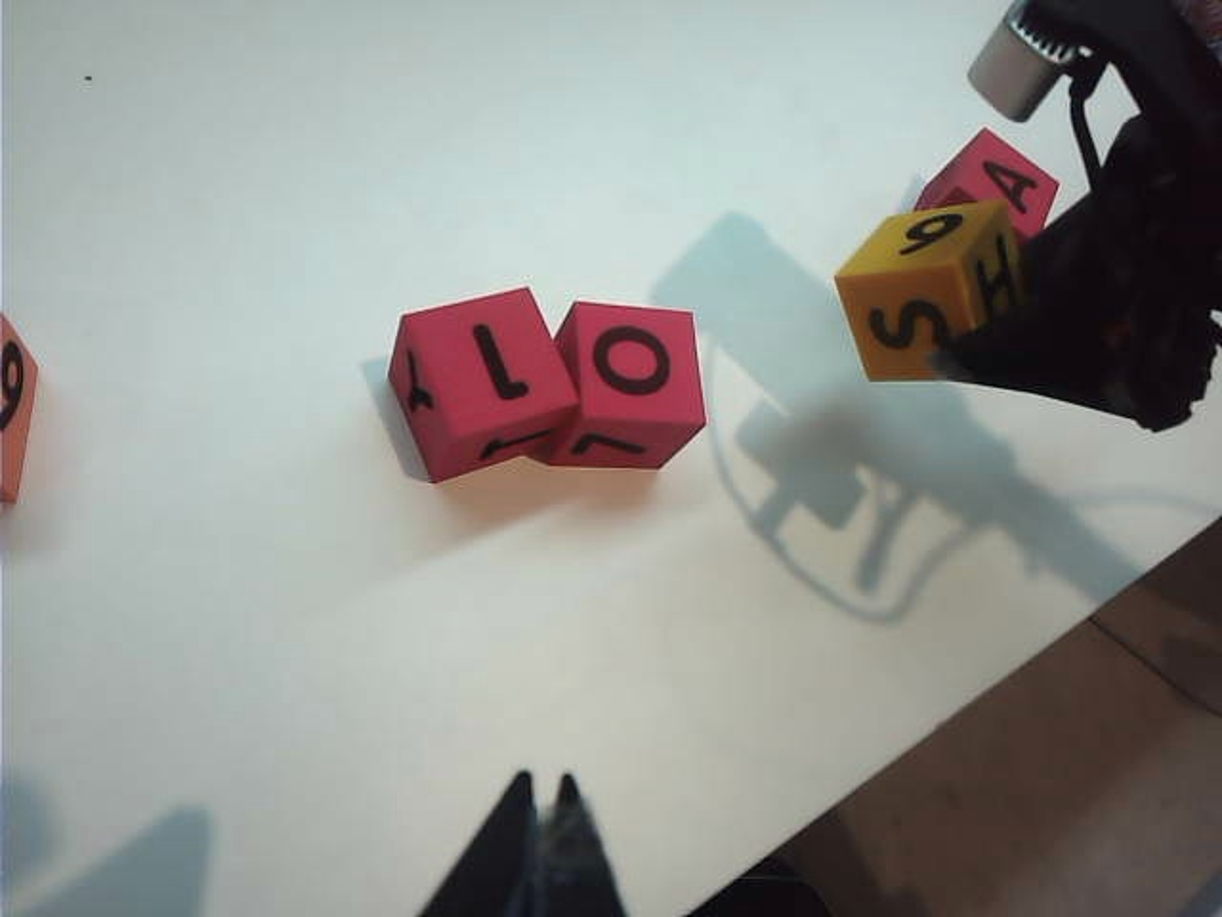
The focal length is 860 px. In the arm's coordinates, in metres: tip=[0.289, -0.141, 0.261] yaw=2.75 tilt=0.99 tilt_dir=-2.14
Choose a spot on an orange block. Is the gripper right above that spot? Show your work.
Orange block: pixel (936, 272)
Going straight down, the gripper lands at: (412, 862)
Offset right in the picture ≈ 0.151 m
Offset up in the picture ≈ 0.193 m
Picture right, in the arm's axes = (cos(yaw), sin(yaw)) = (cos(2.75), sin(2.75)) = (-0.924, 0.382)
Picture up, in the arm's axes = (-sin(yaw), cos(yaw)) = (-0.382, -0.924)
Move = offset right × picture right + offset up × picture up = 0.151 × (-0.924, 0.382) + 0.193 × (-0.382, -0.924) = (-0.213, -0.121) m
Goal = tip + move = (0.289, -0.141) + (-0.213, -0.121) = (0.076, -0.262) m
Length of the move = √((-0.213)² + (-0.121)²) = 0.245 m
Lined up (within 0.02 m)? 0.245 ≥ 0.02, so no
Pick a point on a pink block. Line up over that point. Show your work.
Pink block: pixel (482, 383)
Going straight down, the gripper lands at: (412, 862)
Offset right in the picture ≈ 0.000 m
Offset up in the picture ≈ 0.150 m
Picture right, in the arm's axes = (cos(yaw), sin(yaw)) = (cos(2.75), sin(2.75)) = (-0.924, 0.382)
Picture up, in the arm's axes = (-sin(yaw), cos(yaw)) = (-0.382, -0.924)
Move = offset right × picture right + offset up × picture up = 0.000 × (-0.924, 0.382) + 0.150 × (-0.382, -0.924) = (-0.057, -0.139) m
Goal = tip + move = (0.289, -0.141) + (-0.057, -0.139) = (0.232, -0.280) m
Length of the move = √((-0.057)² + (-0.139)²) = 0.150 m
Lined up before moving (within 0.02 m)? 0.150 ≥ 0.02, so no
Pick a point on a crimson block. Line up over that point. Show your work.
Crimson block: pixel (986, 170)
Going straight down, the gripper lands at: (412, 862)
Offset right in the picture ≈ 0.239 m
Offset up in the picture ≈ 0.325 m
Picture right, in the arm's axes = (cos(yaw), sin(yaw)) = (cos(2.75), sin(2.75)) = (-0.924, 0.382)
Picture up, in the arm's axes = (-sin(yaw), cos(yaw)) = (-0.382, -0.924)
Move = offset right × picture right + offset up × picture up = 0.239 × (-0.924, 0.382) + 0.325 × (-0.382, -0.924) = (-0.345, -0.209) m
Goal = tip + move = (0.289, -0.141) + (-0.345, -0.209) = (-0.056, -0.350) m
Length of the move = √((-0.345)² + (-0.209)²) = 0.403 m
Lined up before moving (within 0.02 m)? 0.403 ≥ 0.02, so no
